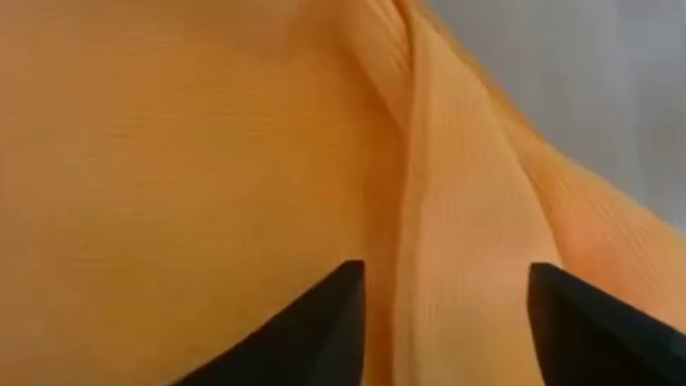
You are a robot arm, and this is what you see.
The depth of the spot at column 352, row 168 is 5.4 inches.
The range from the camera to the spot at column 246, row 272 is 4.6 inches.
From the lens, the spot at column 620, row 140 is about 7.5 inches away.
The camera sees the spot at column 645, row 174 at a depth of 7.5 inches.
The distance between the camera and the spot at column 243, row 13 comes out to 5.4 inches.
The actual distance between the spot at column 352, row 168 and the spot at column 547, row 367 is close to 2.7 inches.
The Euclidean distance from the spot at column 243, row 13 to the spot at column 627, row 267 measures 5.4 inches.
Relative to the camera, the spot at column 627, row 267 sits at a depth of 6.2 inches.
